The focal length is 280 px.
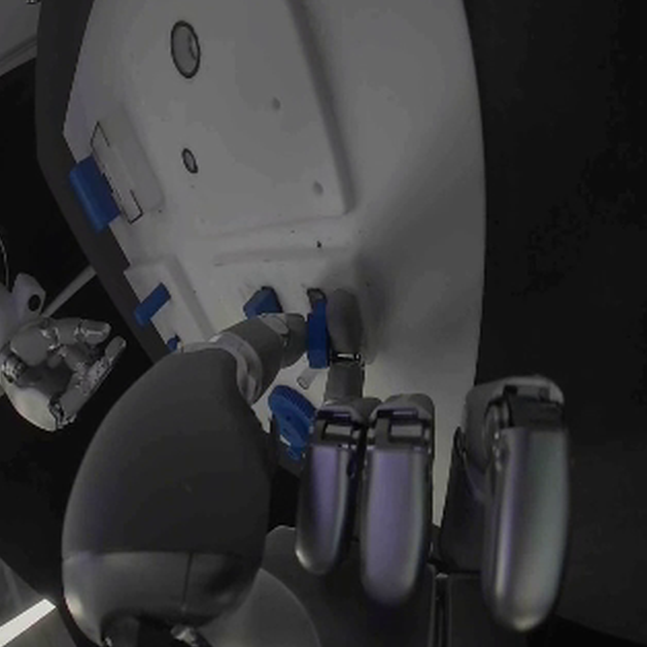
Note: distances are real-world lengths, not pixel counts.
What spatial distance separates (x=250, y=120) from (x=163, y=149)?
94 mm

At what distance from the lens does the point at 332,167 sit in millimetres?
101

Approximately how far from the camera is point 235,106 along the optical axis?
0.10 metres

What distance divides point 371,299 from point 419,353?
1.28 inches

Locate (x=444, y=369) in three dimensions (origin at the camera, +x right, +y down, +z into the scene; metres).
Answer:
(0.061, 0.017, 0.134)

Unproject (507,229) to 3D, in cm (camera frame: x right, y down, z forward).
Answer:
(6.9, -3.0, 9.2)

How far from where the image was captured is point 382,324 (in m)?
0.14

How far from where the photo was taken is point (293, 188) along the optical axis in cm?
11.5

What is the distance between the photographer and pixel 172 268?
0.745ft

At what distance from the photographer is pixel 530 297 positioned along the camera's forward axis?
0.10m

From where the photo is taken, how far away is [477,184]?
8.4cm

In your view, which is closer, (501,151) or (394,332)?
(501,151)

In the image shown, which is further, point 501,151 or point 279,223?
point 279,223

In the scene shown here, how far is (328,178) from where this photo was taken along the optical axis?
10.4 centimetres

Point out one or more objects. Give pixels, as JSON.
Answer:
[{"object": "small blue peg", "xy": [316, 330]}]

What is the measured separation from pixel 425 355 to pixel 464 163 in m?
0.08

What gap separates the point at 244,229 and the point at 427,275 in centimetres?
10.5
